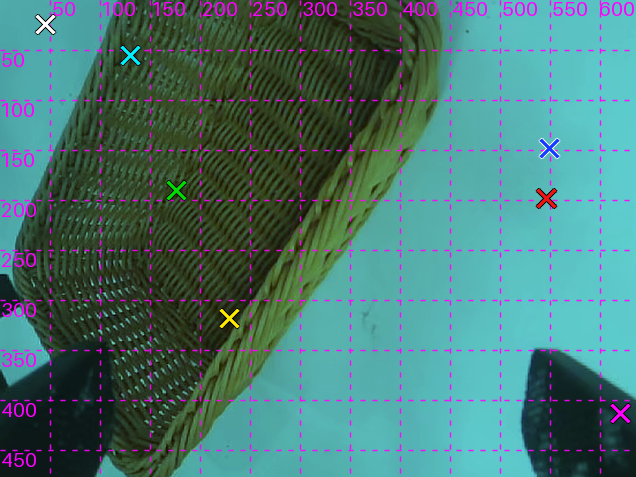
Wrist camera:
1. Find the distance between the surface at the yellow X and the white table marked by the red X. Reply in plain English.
A straight line from the surface at the yellow X to the white table marked by the red X would be 7.8 inches long.
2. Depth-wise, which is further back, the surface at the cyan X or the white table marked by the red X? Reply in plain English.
For the surface at the cyan X versus the white table marked by the red X, the deeper object is the surface at the cyan X.
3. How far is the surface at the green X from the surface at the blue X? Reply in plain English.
Taking depth into account, the surface at the green X and the surface at the blue X are 9.1 inches apart.
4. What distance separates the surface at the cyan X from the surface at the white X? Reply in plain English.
The vector from the surface at the cyan X to the surface at the white X has a length of 8.9 inches.
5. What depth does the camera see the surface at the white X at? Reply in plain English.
By my estimate, the surface at the white X is 19.5 inches from the camera.
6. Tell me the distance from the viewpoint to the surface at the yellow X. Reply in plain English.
The surface at the yellow X is at a depth of 14.5 inches.
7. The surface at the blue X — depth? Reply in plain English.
Along the camera's viewing axis, the surface at the blue X is 10.7 inches out.
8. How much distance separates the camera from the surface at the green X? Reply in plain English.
From the viewpoint of this photo, the surface at the green X is 15.3 inches away.
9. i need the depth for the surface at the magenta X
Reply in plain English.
The surface at the magenta X is at a depth of 3.6 inches.
